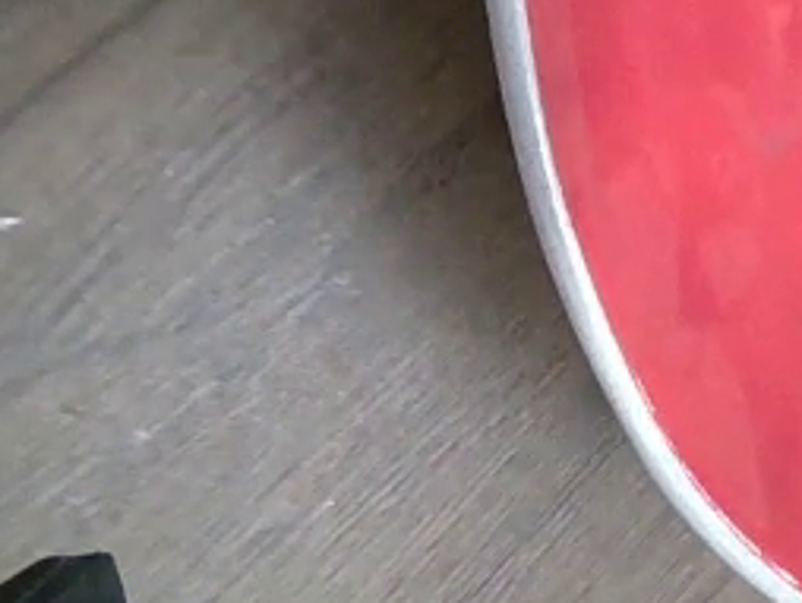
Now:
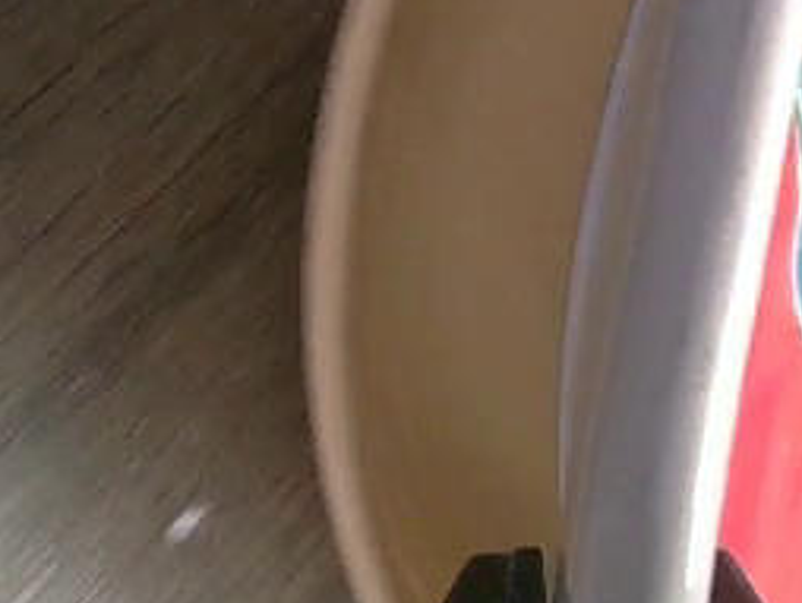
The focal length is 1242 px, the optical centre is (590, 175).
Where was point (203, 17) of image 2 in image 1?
out of view
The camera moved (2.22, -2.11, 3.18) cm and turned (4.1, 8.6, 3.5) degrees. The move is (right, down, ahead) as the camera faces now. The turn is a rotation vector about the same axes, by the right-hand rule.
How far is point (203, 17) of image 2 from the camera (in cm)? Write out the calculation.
Same point in image 1: out of view, so can't triangulate
Estimated depth ≈ 13.8 cm
